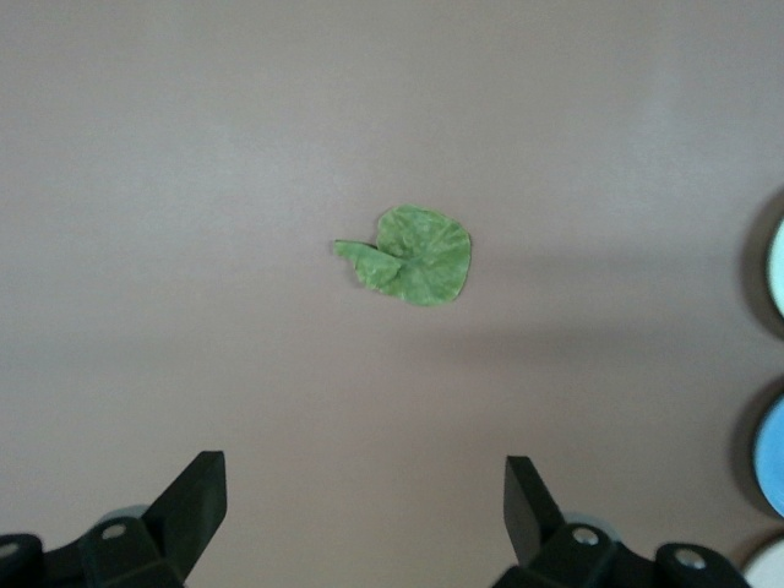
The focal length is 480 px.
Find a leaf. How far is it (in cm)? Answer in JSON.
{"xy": [420, 260], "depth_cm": 51.6}
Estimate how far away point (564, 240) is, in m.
0.518
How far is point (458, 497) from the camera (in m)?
0.564
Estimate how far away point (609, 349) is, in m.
0.536
